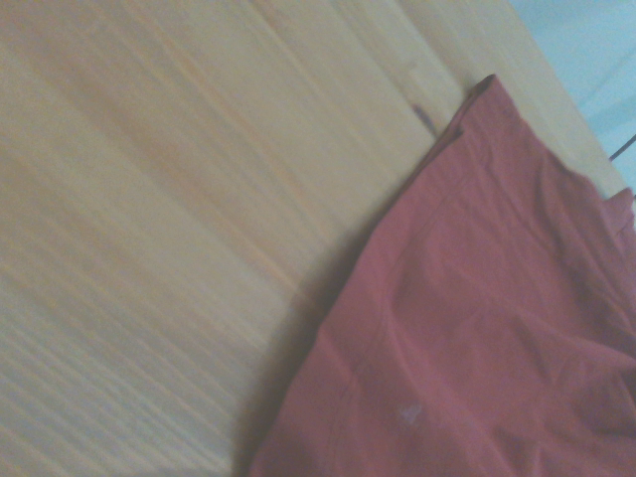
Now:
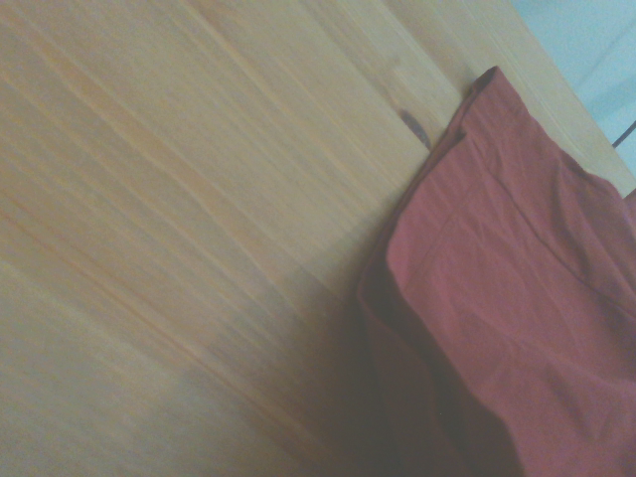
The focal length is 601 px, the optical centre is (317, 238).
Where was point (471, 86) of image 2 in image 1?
[471, 90]
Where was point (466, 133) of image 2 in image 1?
[464, 131]
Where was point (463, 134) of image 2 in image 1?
[461, 132]
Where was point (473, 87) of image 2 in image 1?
[473, 91]
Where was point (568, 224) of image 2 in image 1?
[548, 211]
